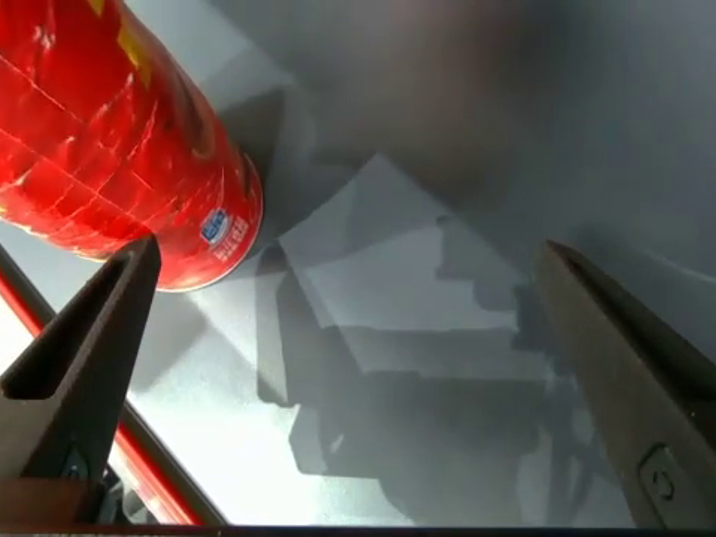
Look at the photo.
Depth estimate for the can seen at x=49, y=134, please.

Approx. 9.3 cm.

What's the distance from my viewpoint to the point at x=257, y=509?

Approx. 17.9 cm.

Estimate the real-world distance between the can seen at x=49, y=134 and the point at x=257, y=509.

Approx. 14.8 cm.

